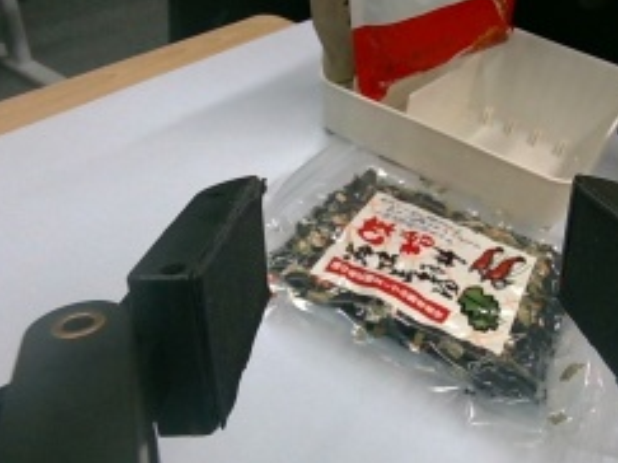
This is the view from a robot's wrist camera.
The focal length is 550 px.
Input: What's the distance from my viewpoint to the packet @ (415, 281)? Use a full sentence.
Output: As far as I can tell, the packet @ (415, 281) is 32.5 cm from the camera.
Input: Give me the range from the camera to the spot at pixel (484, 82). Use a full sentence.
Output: The spot at pixel (484, 82) is at a depth of 48.7 cm.
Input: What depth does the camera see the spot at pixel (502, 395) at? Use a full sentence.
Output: As far as I can tell, the spot at pixel (502, 395) is 27.0 cm from the camera.
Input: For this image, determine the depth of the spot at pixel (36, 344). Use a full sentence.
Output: The camera depth at the spot at pixel (36, 344) is 7.1 cm.
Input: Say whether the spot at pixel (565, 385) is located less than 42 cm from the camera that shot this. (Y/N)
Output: Y.
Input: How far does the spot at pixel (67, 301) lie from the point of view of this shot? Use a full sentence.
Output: Along the camera's viewing axis, the spot at pixel (67, 301) is 31.6 cm out.
